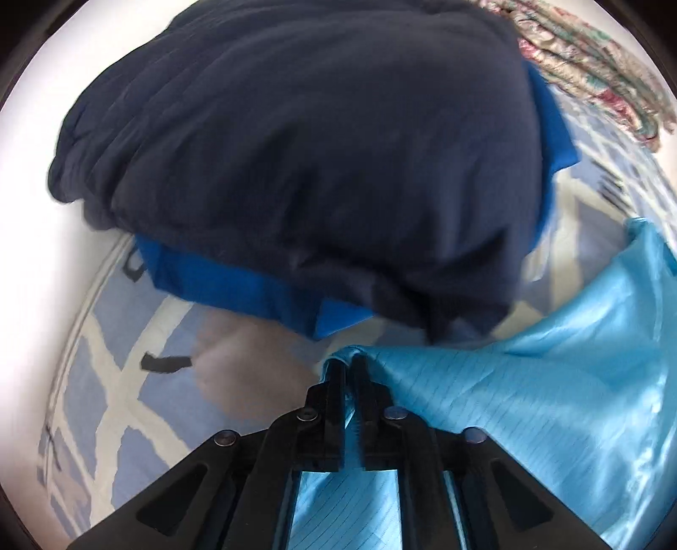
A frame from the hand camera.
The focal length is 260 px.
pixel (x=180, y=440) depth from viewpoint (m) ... 0.13
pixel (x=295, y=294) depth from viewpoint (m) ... 0.13
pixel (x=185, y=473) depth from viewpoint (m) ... 0.05
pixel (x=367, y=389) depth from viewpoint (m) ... 0.09
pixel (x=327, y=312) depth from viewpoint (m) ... 0.13
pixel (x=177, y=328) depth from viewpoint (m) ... 0.17
